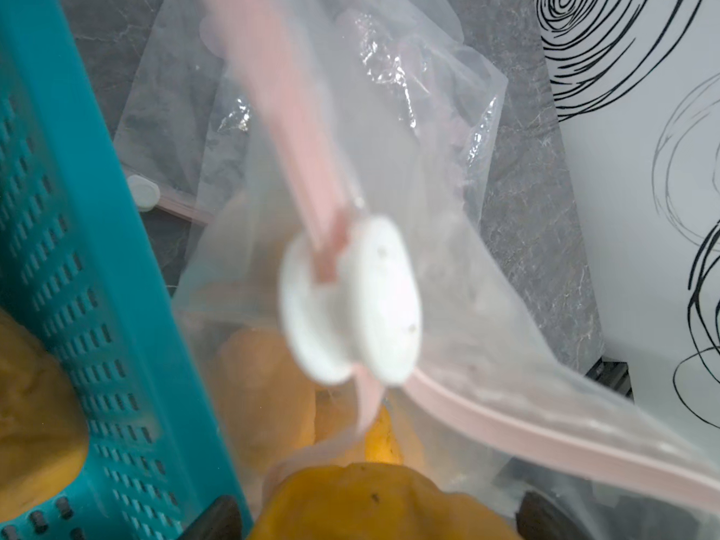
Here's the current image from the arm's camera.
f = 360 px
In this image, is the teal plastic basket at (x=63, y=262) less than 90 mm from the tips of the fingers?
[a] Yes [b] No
b
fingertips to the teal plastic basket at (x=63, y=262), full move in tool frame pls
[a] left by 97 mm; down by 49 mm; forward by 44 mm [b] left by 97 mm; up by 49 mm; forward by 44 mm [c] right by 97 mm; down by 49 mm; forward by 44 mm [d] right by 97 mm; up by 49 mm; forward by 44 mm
b
